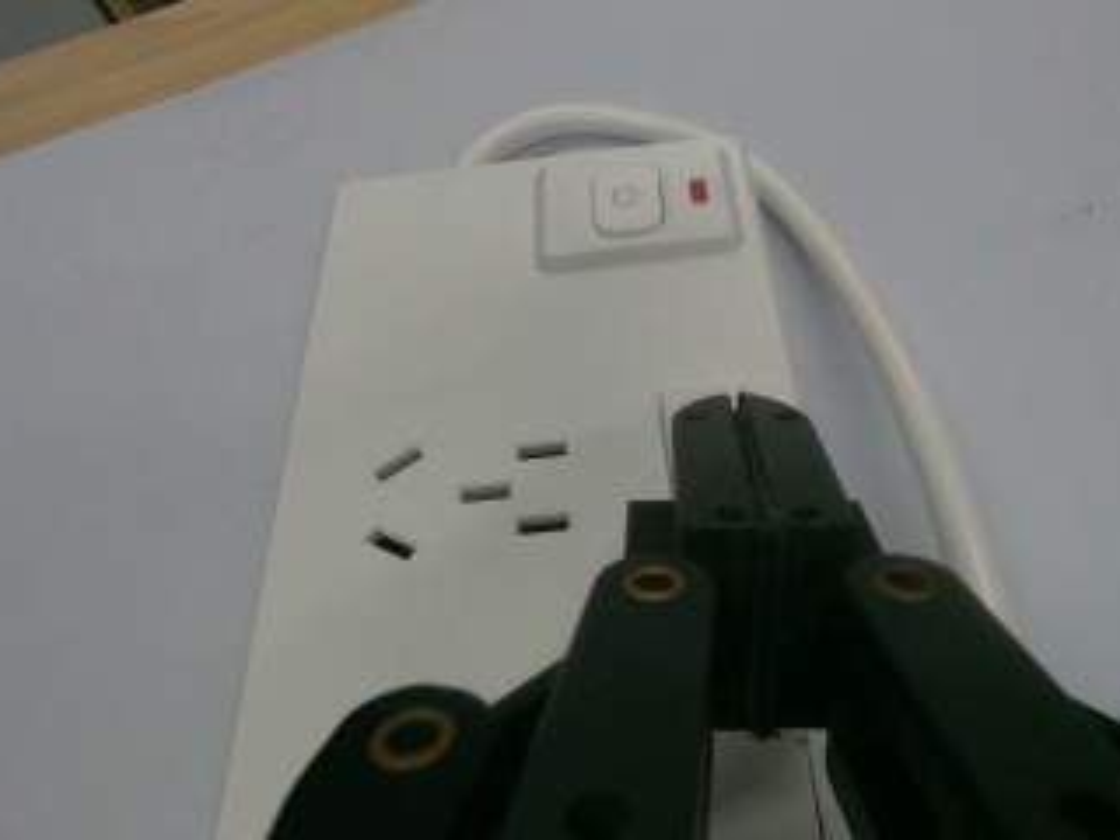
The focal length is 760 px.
Approaching the strip to sweep it apart from the push switch: come at it from the left or right, in camera terms?
Right.
If y coordinates were measured upward from the bottom edge of the photo, which of the red light or the strip would have the larger y?
The red light.
As a shutter curtain closes across the frame starting from the left, which is hidden last, the push switch or the strip?
The push switch.
